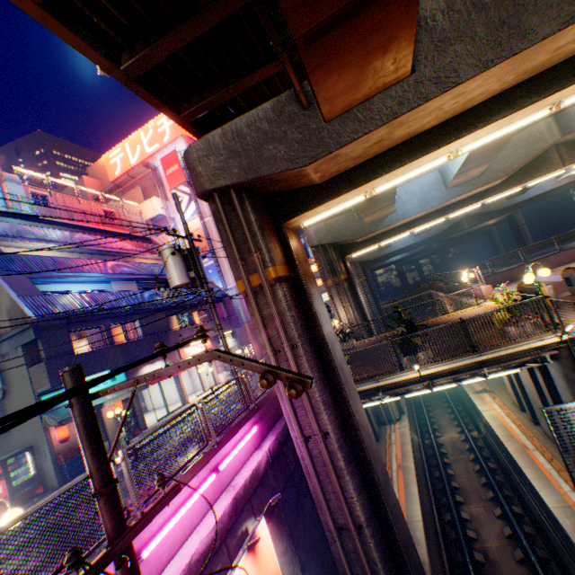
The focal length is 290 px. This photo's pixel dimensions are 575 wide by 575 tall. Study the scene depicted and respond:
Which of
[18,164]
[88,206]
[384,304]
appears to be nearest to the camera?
[88,206]

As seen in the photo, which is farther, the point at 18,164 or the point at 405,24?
the point at 18,164

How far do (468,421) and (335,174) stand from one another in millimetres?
19784

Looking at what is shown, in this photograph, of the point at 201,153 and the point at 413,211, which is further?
the point at 413,211

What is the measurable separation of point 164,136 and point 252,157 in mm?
35589

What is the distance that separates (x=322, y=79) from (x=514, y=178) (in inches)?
757

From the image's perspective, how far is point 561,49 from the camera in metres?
6.21

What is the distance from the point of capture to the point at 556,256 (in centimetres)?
2120

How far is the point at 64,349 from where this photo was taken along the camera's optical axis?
13.8 m

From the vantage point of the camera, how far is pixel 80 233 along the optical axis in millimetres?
22734

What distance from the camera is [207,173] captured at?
27.0 feet

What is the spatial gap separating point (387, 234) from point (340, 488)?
57.6ft

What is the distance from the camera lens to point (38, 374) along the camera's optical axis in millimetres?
13039

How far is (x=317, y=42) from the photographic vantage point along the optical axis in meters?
4.93

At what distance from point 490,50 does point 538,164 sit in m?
17.2

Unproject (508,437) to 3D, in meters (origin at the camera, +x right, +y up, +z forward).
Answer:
(11.28, -7.70, 14.70)

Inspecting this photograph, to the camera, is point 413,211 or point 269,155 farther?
point 413,211

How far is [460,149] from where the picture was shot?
8133 millimetres

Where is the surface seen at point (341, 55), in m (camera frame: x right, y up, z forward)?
(1.01, 4.33, 5.36)

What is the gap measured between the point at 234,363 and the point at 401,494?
15.2m

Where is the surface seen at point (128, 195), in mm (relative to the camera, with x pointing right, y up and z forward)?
(-20270, 11771, 36750)

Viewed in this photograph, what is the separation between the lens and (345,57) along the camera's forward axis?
5453mm

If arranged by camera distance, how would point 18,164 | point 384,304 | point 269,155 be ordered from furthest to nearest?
point 18,164
point 384,304
point 269,155
